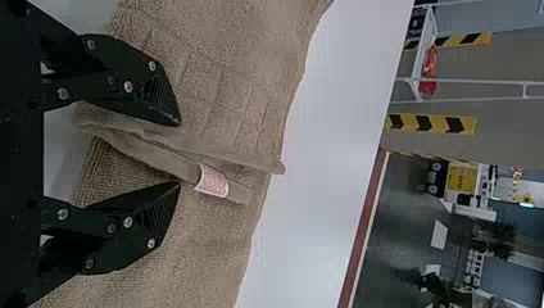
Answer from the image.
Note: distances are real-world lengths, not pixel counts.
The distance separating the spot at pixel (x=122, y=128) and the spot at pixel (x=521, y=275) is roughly 617 inches.
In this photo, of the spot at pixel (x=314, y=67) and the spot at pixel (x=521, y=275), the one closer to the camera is the spot at pixel (x=314, y=67).
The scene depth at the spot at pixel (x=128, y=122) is 7 inches.
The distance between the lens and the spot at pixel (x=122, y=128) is 7 inches.
